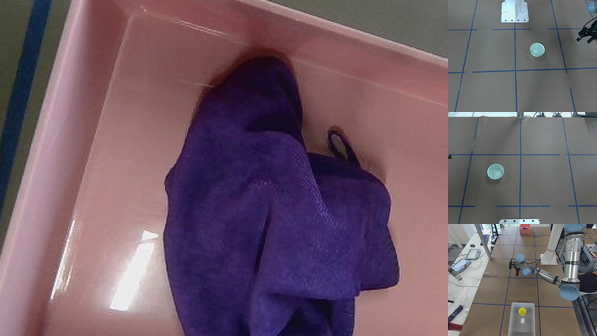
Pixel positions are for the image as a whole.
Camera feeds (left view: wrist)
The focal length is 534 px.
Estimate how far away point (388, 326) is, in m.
0.36
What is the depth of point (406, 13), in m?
0.35
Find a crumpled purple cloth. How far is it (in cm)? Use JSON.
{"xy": [277, 262], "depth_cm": 27.2}
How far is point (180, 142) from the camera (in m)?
0.33
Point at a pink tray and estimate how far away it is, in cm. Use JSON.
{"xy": [104, 171], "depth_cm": 32.6}
